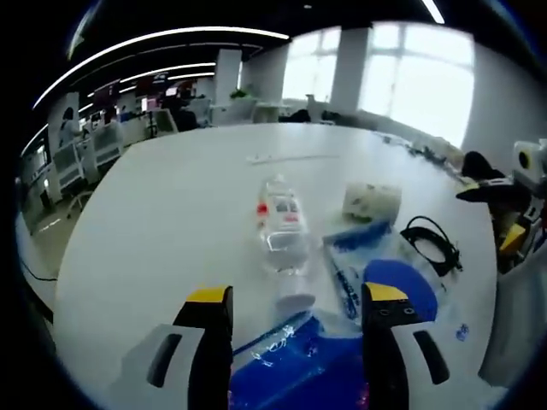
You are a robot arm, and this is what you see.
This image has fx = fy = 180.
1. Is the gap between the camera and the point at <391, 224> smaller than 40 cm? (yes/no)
yes
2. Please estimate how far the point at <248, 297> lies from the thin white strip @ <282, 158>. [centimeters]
38.9 cm
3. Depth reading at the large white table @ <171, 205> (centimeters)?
25.3 cm
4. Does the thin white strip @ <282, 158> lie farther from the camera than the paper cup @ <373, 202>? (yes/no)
yes
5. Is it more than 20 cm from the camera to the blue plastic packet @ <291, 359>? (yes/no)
no
